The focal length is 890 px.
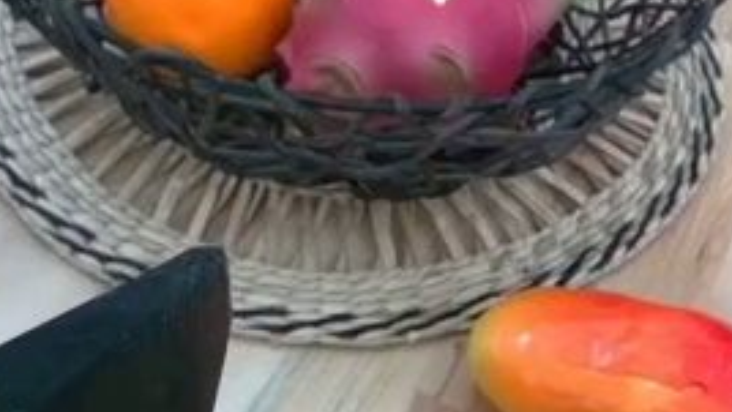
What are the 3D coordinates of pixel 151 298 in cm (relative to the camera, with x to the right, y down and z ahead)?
(-2.1, 0.9, 9.2)

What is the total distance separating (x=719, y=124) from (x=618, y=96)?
0.155m

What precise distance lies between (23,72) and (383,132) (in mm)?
203

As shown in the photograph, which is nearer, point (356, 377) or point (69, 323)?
point (69, 323)

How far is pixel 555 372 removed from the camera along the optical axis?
0.953ft

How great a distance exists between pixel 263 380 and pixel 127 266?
69mm

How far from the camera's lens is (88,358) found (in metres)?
0.079

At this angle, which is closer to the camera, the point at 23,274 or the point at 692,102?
the point at 23,274

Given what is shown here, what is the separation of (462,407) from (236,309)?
0.092m

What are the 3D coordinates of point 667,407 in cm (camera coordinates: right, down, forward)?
(9.7, 6.4, 28.0)

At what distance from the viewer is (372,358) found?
33.9 cm

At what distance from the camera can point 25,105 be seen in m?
0.388

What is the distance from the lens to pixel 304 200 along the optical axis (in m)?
0.372

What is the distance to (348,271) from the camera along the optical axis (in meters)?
0.356

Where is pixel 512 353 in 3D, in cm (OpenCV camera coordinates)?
(4.9, 4.9, 29.6)

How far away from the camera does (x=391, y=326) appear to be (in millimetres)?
342

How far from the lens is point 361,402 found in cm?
32.8

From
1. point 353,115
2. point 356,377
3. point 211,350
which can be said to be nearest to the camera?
point 211,350

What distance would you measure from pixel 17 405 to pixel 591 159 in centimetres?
35.2

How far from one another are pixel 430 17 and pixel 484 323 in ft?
0.354

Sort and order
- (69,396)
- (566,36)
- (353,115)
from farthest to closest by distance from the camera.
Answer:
(566,36) > (353,115) > (69,396)

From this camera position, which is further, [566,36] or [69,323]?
[566,36]

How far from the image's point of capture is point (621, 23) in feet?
1.364
